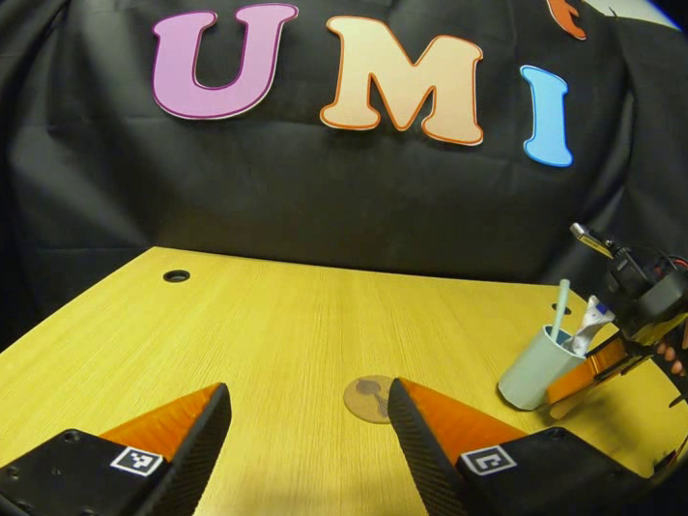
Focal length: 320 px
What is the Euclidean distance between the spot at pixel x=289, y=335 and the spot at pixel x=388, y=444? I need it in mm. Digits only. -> 220
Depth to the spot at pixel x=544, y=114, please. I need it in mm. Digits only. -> 525
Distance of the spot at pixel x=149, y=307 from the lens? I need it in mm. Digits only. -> 397
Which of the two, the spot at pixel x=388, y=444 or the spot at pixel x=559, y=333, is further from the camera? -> spot at pixel x=559, y=333
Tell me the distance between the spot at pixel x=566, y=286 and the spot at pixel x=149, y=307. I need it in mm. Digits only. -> 573
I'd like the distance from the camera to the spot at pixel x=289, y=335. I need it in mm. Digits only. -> 411
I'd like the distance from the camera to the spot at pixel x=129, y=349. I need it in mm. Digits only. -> 302
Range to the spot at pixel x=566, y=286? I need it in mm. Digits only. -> 301
